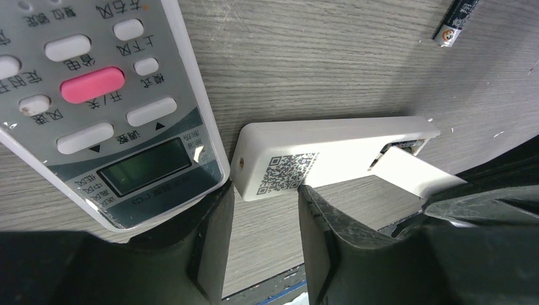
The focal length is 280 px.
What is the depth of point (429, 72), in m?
0.176
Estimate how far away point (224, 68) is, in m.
0.102
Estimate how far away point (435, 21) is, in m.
0.145
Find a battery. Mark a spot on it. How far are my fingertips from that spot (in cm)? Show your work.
Where the fingertips would meet: pixel (263, 187), depth ≈ 14.9 cm
Battery: pixel (442, 37), depth ≈ 14.8 cm
Ahead = object depth − fingertip depth = 14.8 − 14.9 = -0.1 cm
Right of the fingertips ≈ 9.8 cm
Down from the fingertips ≈ -8.1 cm
Distance = √(ahead² + right² + down²) = √((-0.1)² + 9.8² + (-8.1)²) = 12.7 cm
